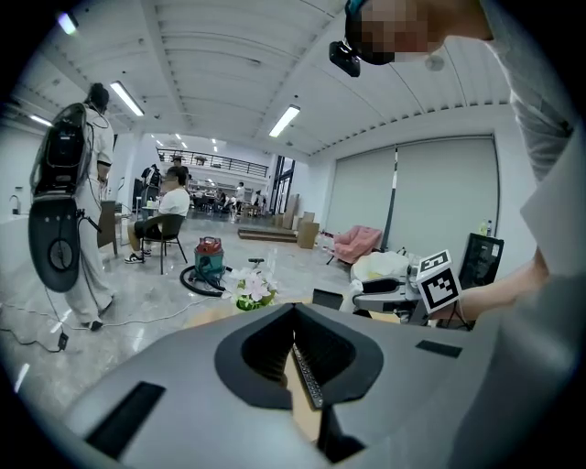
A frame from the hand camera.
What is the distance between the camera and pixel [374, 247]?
about 2.36 m

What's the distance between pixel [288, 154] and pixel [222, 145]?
about 3.44 m

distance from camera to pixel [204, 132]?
about 2.81 m

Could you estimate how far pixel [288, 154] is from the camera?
about 3.91 m

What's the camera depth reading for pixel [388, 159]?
about 2.21 m

